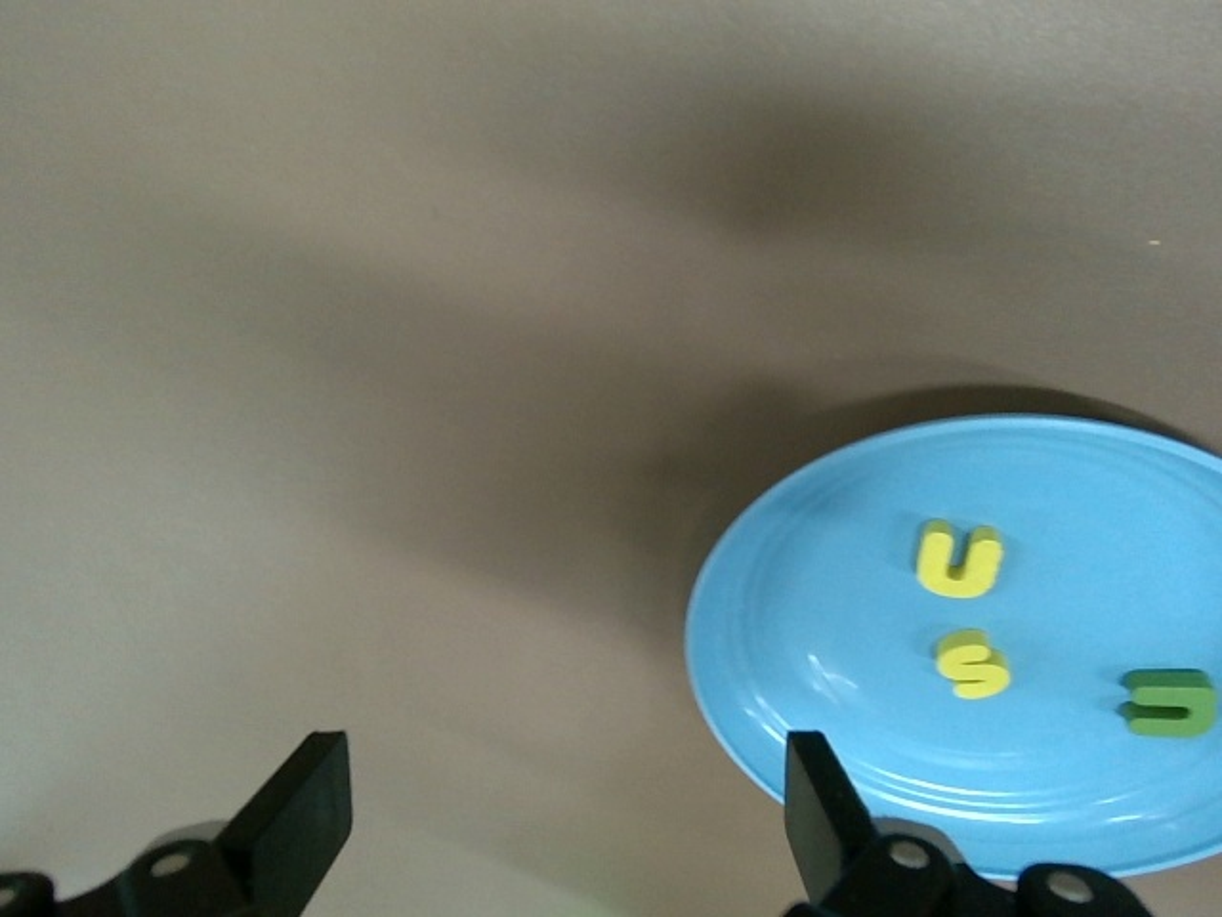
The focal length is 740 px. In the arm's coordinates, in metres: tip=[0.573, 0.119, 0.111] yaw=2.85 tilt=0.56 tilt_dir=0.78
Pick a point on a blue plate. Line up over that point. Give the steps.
Blue plate: at (816, 629)
Going straight down, the gripper lands at: (679, 474)
Offset right in the image ≈ 0.054 m
Offset up in the image ≈ -0.055 m
Image right, in the arm's axes = (cos(yaw), sin(yaw)) = (cos(2.85), sin(2.85)) = (-0.958, 0.287)
Image up, in the arm's axes = (-sin(yaw), cos(yaw)) = (-0.287, -0.958)
Move = offset right * image right + offset up * image up = 0.054 * (-0.958, 0.287) + (-0.055) * (-0.287, -0.958) = (-0.036, 0.068) m
Target = tip + move = (0.573, 0.119) + (-0.036, 0.068) = (0.537, 0.187) m
Length of the move = sqrt((-0.036)^2 + 0.068^2) = 0.077 m
Already lined up (within 0.02 m)? 0.077 >= 0.02, so no
